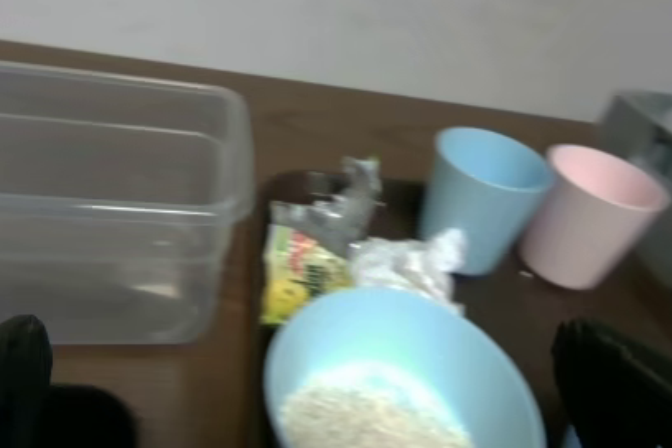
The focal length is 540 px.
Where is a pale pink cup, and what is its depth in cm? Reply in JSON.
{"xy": [605, 203], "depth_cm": 33.1}
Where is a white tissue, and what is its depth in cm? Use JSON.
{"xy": [410, 264], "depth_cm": 33.5}
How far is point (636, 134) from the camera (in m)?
0.45
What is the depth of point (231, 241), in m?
0.36
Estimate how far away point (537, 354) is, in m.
0.32
